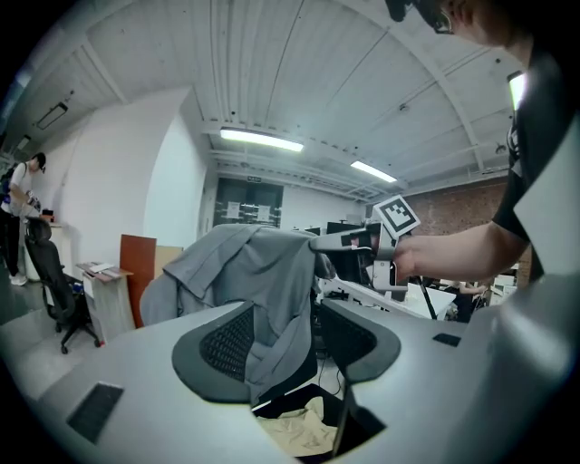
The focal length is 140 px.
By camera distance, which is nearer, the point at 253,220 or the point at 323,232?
the point at 253,220

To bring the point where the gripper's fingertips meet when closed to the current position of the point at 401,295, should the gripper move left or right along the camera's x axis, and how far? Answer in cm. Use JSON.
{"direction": "right", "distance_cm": 65.8}

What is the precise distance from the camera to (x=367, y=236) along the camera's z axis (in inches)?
8.37

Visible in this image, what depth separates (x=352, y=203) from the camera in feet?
15.345

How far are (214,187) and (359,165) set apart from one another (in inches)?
141.37

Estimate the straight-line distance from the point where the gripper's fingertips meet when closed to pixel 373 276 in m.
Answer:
0.154

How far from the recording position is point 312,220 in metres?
4.252

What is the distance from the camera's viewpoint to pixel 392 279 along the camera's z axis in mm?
188

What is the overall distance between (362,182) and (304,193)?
1766 mm

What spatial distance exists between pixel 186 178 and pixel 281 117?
5.570 ft

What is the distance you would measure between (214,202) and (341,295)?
377.9 centimetres

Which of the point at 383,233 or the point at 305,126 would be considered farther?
the point at 305,126

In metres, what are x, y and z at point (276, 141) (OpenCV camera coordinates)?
(-0.172, -1.312, 1.745)

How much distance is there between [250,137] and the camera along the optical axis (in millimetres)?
1647

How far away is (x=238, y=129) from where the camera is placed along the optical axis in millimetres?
1527

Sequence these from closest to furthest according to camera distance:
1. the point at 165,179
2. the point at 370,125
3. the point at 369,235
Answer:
the point at 369,235
the point at 165,179
the point at 370,125

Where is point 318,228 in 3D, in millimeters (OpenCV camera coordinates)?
(436, -64, 1984)

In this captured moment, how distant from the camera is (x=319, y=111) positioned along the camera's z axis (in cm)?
152.9

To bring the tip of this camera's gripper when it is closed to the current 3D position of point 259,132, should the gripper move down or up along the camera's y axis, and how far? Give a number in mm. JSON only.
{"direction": "up", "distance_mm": 1429}

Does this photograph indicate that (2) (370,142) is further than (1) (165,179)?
Yes

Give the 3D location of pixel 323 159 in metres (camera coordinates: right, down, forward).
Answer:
(0.766, -1.646, 2.809)

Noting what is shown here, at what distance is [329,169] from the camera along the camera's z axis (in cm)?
315.6

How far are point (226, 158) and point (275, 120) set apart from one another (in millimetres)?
1451

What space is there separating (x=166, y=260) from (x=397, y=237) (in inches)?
68.24

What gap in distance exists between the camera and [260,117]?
1723 mm

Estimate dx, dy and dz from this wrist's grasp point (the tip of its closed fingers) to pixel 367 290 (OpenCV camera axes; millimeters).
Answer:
(576, 373, 783)

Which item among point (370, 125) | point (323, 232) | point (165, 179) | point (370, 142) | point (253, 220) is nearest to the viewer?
point (165, 179)
